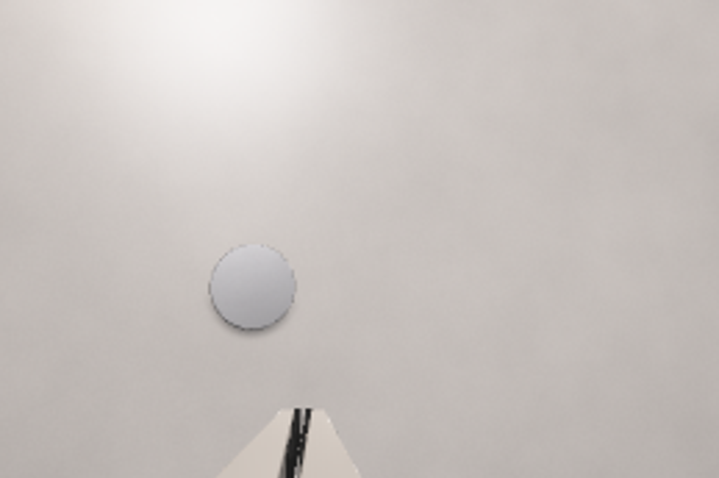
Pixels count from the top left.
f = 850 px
In which direction and by how much should the end effector translate sideways to align with pixel (x=489, y=476) (cm)? A rough figure will do. Return JSON. Count left as positive. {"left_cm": -4}
How far do I need to slide sideways to line up with the coin (cm)? A rough figure will do. Return JSON. Use signs: + is left. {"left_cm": 2}
Operator here: in the gripper camera, should I jog up or down to aim at pixel (x=489, y=476)? Return JSON. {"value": "down"}
How much reach is still needed along the approach axis to get level with the coin (cm)? A rough figure will do. Return JSON. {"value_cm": 8}
